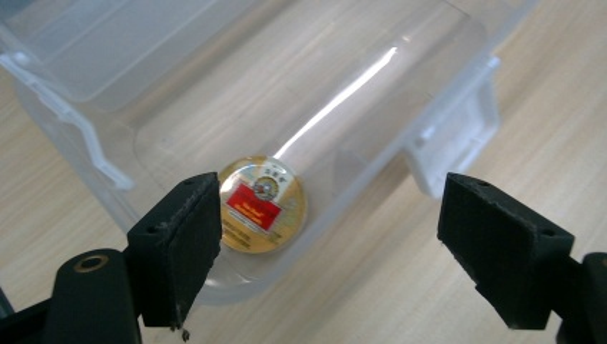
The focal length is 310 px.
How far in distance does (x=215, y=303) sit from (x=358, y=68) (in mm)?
225

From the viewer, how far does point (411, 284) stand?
0.222 meters

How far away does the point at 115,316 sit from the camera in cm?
5.0

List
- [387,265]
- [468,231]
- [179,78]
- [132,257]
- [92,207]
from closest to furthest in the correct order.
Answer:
[132,257]
[468,231]
[387,265]
[92,207]
[179,78]

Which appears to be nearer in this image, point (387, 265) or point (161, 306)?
point (161, 306)

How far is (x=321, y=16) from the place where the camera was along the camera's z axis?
0.970 ft

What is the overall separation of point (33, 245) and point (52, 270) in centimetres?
2.7

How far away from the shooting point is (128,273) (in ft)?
0.201

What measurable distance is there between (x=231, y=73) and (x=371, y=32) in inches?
5.32

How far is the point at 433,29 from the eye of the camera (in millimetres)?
285

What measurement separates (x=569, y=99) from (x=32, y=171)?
45.6 centimetres

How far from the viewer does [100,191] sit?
253 mm

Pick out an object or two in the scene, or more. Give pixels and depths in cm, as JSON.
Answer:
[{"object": "red label", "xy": [261, 205], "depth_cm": 21.7}]

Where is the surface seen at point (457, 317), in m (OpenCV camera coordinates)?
(0.107, 0.101, 0.214)

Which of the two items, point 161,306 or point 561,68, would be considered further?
point 561,68

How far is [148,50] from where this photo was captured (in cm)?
29.3

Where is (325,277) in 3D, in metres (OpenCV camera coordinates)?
(0.016, 0.076, 0.226)

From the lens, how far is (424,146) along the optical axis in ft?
0.554
